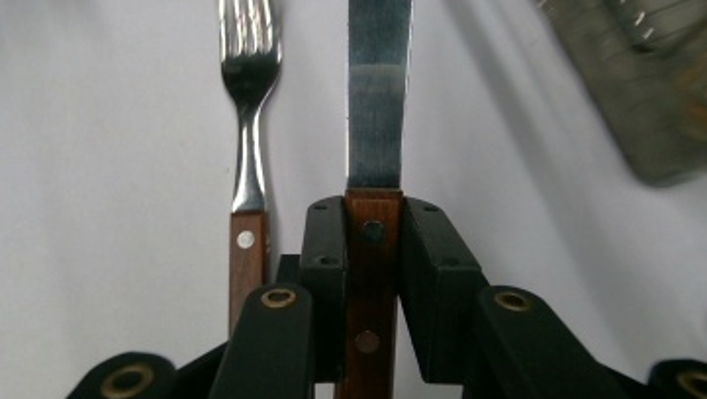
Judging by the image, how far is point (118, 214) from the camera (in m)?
0.156

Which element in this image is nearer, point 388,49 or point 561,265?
point 388,49

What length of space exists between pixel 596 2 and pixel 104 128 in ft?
0.590

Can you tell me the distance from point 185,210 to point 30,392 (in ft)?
0.274

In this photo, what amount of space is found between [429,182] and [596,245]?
0.059 meters

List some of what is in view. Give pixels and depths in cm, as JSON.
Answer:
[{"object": "fork", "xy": [247, 112], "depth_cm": 16.1}]

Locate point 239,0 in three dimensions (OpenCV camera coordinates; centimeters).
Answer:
(-4.7, -8.2, 17.3)

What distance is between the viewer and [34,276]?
0.499 feet

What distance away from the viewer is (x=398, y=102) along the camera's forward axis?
89mm

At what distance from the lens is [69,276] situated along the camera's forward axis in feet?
0.497

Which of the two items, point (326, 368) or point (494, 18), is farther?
point (494, 18)

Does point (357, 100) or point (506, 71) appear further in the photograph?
point (506, 71)

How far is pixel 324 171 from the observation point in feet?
0.512

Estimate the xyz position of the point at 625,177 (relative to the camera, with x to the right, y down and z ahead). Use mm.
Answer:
(93, -8, 151)

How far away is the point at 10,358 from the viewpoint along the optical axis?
0.146m

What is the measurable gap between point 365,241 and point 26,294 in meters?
0.141

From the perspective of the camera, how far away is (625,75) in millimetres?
136

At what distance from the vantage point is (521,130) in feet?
0.513
